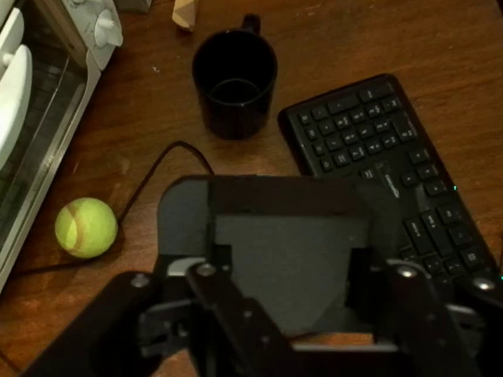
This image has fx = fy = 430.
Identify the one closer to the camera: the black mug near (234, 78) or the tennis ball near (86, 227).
tennis ball

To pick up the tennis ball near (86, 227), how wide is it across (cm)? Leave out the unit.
6.3

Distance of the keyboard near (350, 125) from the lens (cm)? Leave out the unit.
46.9

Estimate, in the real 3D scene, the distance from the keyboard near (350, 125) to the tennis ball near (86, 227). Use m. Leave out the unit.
0.299

